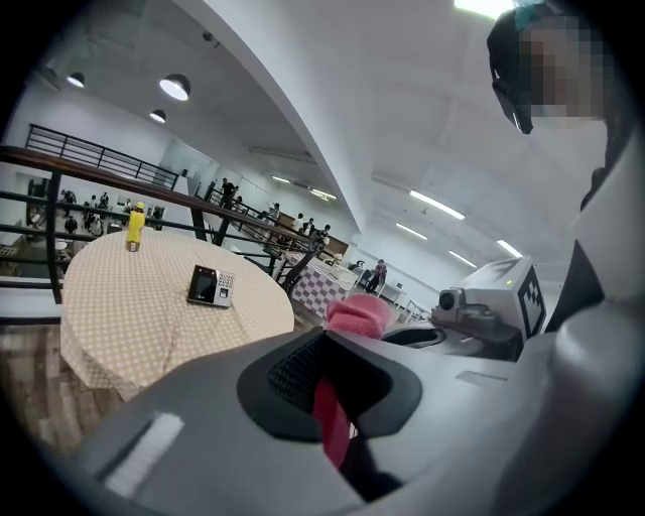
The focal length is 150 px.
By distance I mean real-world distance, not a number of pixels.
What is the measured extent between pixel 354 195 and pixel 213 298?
164.68 inches

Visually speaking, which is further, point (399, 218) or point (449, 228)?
point (399, 218)

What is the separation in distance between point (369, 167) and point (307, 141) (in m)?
2.749

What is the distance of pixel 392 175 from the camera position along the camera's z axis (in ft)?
13.382

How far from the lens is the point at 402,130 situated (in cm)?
238.6

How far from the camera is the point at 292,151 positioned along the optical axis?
5.182 meters

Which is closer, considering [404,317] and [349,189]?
[349,189]

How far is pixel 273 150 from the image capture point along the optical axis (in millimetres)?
5560

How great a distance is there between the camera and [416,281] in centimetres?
644.1

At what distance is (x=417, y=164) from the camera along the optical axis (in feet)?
10.145

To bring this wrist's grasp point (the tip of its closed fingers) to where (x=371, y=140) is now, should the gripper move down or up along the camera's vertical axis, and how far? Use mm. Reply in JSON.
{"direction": "up", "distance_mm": 2806}

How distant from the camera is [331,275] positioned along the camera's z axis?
2.185m

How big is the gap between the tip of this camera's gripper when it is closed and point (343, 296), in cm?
181.8

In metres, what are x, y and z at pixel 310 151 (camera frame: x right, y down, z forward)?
(-0.183, -1.596, 2.093)

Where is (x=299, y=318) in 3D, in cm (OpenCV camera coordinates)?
(-36.5, 103.9, 229.2)

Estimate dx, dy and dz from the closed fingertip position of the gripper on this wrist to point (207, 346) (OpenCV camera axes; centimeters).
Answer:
(-35.6, 22.5, 23.8)

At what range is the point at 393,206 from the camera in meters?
5.814

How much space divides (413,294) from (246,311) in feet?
25.044

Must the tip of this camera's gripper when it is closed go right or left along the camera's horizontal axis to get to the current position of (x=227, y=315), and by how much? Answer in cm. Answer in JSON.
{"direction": "left", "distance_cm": 37.5}

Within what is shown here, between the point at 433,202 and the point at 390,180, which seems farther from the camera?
the point at 390,180

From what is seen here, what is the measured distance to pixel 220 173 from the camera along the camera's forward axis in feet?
20.235

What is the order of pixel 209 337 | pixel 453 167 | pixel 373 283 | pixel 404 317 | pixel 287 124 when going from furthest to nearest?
pixel 373 283, pixel 404 317, pixel 287 124, pixel 453 167, pixel 209 337

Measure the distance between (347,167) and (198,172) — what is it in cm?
707.7

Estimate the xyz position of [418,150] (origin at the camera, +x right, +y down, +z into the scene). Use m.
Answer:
(2.148, -2.318, 2.663)

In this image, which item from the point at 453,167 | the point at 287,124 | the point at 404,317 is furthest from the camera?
the point at 404,317

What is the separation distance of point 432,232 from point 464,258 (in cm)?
206.7

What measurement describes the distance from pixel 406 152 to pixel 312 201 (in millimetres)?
4930
